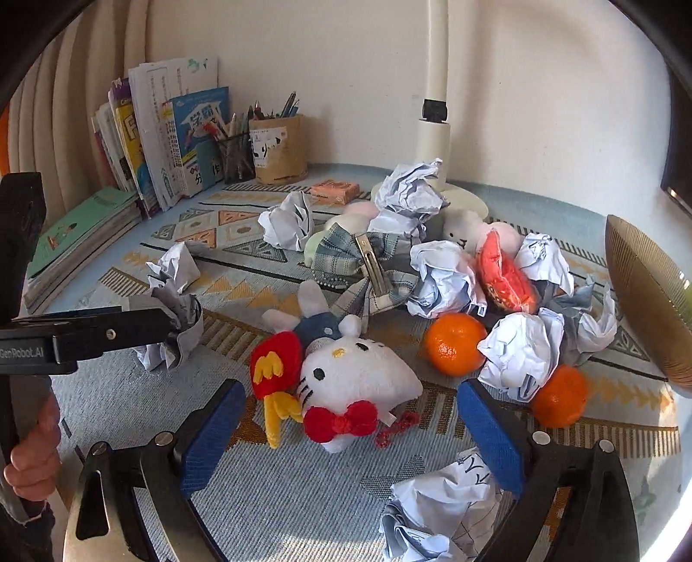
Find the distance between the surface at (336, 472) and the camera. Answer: Roughly 11.7 cm.
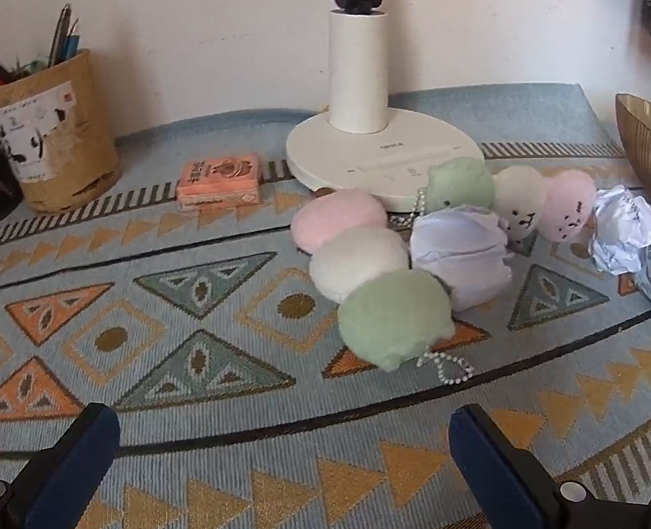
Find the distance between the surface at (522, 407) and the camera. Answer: Roughly 15.7 cm.
